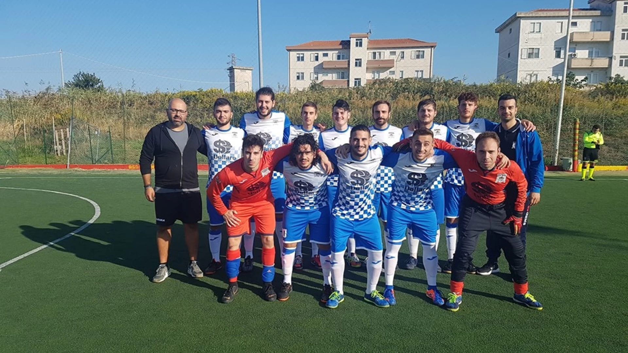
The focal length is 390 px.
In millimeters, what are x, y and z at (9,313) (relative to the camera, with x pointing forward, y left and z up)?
(3820, 2964, -1338)

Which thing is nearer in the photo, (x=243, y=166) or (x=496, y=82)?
(x=243, y=166)

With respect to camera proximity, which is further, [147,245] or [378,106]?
[147,245]

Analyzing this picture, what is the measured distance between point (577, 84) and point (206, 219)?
3167 centimetres

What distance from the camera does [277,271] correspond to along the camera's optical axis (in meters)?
4.97

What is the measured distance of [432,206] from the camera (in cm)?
424

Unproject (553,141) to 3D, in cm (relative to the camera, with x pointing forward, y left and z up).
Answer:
(1766, -1080, 157)

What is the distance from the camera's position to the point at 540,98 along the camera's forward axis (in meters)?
21.5

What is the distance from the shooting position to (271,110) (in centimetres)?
523

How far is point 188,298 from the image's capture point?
4.16 metres

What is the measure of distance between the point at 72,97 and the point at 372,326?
27774 millimetres

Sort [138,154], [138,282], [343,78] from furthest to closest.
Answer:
1. [343,78]
2. [138,154]
3. [138,282]

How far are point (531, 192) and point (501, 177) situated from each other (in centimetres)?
84

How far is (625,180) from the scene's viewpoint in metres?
12.1

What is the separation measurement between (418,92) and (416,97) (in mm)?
1039

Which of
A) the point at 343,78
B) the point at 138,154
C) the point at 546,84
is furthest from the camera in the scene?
the point at 343,78

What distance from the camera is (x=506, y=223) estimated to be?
3842mm

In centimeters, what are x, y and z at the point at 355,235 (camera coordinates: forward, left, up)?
(396, -42, -60)

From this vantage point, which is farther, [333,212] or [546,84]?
[546,84]

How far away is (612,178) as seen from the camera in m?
12.7

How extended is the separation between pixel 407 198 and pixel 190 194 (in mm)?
2564

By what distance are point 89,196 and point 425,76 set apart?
48.3 meters

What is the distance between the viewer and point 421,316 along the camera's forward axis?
145 inches
